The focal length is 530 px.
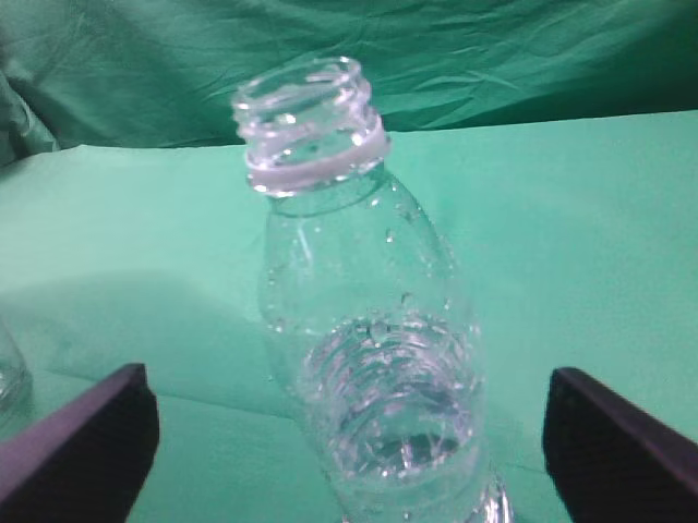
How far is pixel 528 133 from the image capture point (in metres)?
0.518

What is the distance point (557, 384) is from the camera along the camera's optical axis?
0.365 ft

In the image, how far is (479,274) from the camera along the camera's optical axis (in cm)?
35.9

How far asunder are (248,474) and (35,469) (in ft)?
0.701

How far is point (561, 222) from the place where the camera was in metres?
0.382

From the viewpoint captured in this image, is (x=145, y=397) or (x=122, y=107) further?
(x=122, y=107)

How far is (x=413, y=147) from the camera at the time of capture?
56.6 centimetres

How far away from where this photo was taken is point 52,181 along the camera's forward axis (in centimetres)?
70.3

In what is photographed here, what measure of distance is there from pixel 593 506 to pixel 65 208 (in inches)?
24.64

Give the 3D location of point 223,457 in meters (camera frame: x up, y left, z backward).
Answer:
(-0.113, 0.067, -0.283)

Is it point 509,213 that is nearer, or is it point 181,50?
point 509,213

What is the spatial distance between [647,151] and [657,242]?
0.124 metres

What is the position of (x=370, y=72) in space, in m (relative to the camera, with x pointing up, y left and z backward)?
(0.177, -0.020, -0.558)

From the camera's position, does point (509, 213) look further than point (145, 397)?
Yes

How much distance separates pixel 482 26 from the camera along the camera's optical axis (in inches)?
19.57

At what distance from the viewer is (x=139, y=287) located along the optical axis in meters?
0.412

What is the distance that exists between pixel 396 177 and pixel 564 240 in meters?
0.190

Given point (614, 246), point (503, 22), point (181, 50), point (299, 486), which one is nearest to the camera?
point (299, 486)

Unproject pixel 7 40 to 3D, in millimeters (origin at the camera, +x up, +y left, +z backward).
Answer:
(288, 492, -769)

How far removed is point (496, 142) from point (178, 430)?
0.383m

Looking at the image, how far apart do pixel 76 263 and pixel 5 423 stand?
0.193m

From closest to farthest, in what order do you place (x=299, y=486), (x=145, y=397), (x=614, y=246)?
1. (x=145, y=397)
2. (x=299, y=486)
3. (x=614, y=246)

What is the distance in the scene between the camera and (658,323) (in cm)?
28.2
